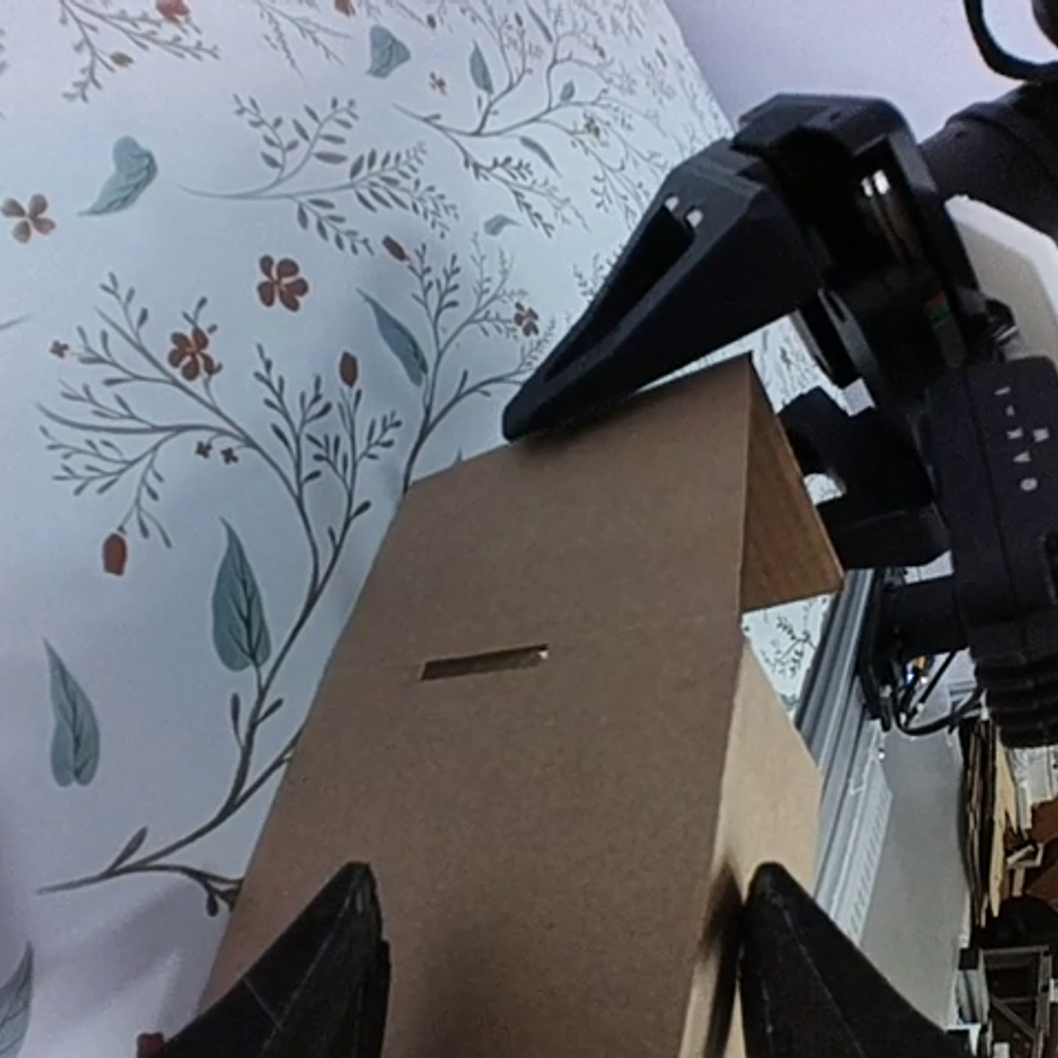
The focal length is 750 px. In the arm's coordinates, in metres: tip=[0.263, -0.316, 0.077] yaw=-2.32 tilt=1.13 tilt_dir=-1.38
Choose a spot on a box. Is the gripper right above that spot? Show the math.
Box: at (563, 765)
Going straight down, the gripper lands at: (563, 905)
Gap right in the image ≈ 0.008 m
Gap up in the image ≈ 0.020 m
Image right, in the arm's axes = (cos(yaw), sin(yaw)) = (cos(-2.32), sin(-2.32)) = (-0.681, -0.732)
Image up, in the arm's axes = (-sin(yaw), cos(yaw)) = (0.732, -0.681)
Move = gap right * image right + gap up * image up = 0.008 * (-0.681, -0.732) + 0.020 * (0.732, -0.681) = (0.009, -0.019) m
New position = tip + move = (0.263, -0.316) + (0.009, -0.019) = (0.272, -0.335) m
Length of the move = sqrt(0.009^2 + (-0.019)^2) = 0.021 m
Lined up (within 0.02 m)? 0.021 >= 0.02, so no
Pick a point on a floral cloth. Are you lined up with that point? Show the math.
Floral cloth: at (217, 270)
Going straight down, the gripper lands at: (563, 905)
Gap right in the image ≈ -0.035 m
Gap up in the image ≈ 0.130 m
Image right, in the arm's axes = (cos(yaw), sin(yaw)) = (cos(-2.32), sin(-2.32)) = (-0.681, -0.732)
Image up, in the arm's axes = (-sin(yaw), cos(yaw)) = (0.732, -0.681)
Move = gap right * image right + gap up * image up = -0.035 * (-0.681, -0.732) + 0.130 * (0.732, -0.681) = (0.119, -0.063) m
New position = tip + move = (0.263, -0.316) + (0.119, -0.063) = (0.382, -0.379) m
Length of the move = sqrt(0.119^2 + (-0.063)^2) = 0.135 m
Lined up (within 0.02 m)? 0.135 >= 0.02, so no
